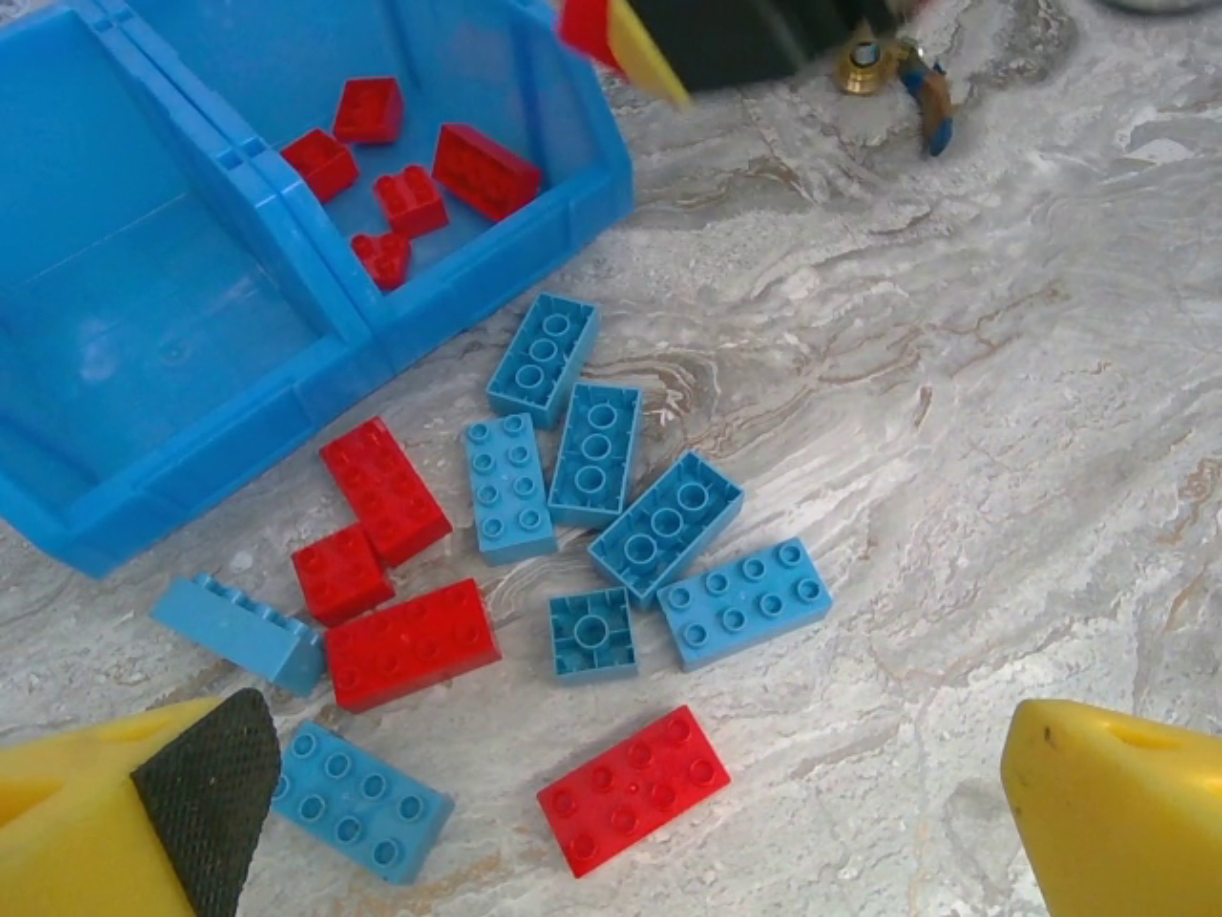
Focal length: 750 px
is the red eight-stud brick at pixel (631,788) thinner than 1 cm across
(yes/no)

no

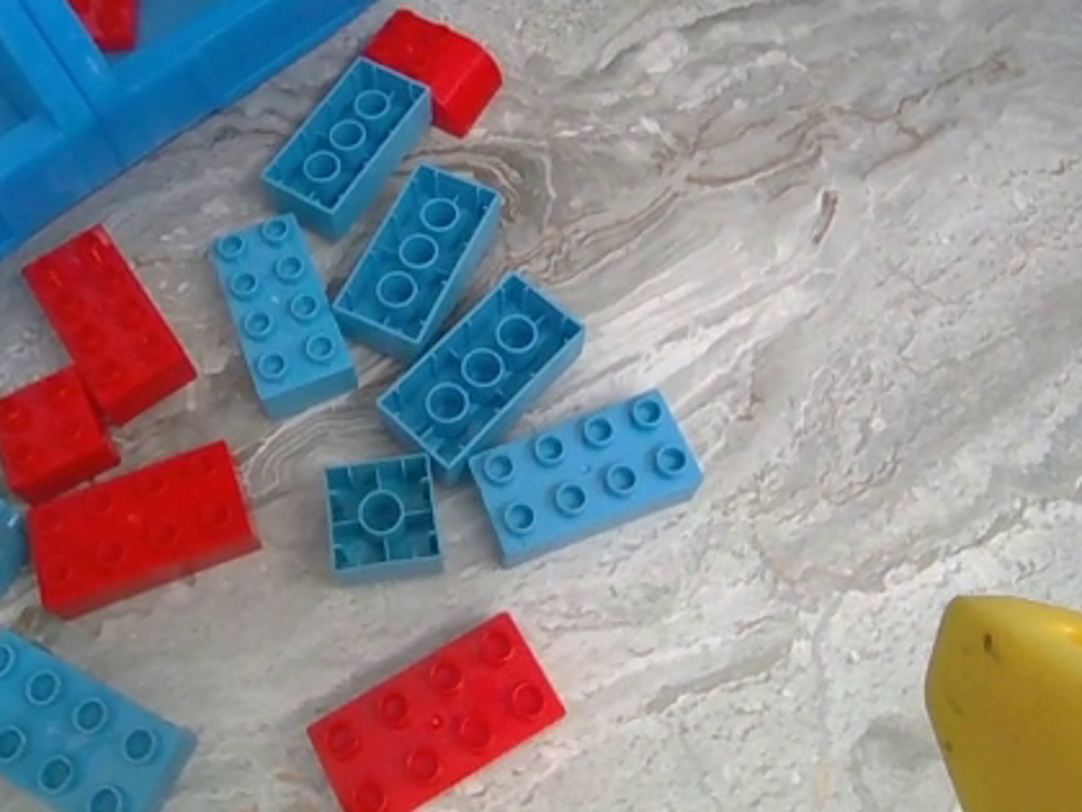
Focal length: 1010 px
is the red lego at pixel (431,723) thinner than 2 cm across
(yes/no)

no

